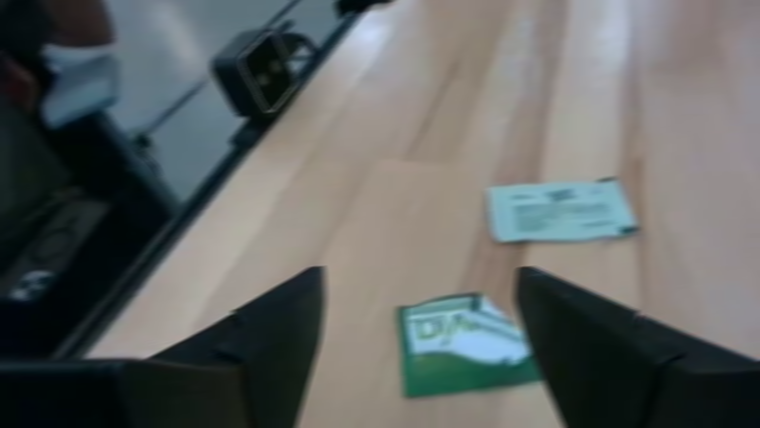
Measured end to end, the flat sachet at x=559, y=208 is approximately 64 millimeters.
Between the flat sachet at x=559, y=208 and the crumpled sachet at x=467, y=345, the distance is 82 millimeters.
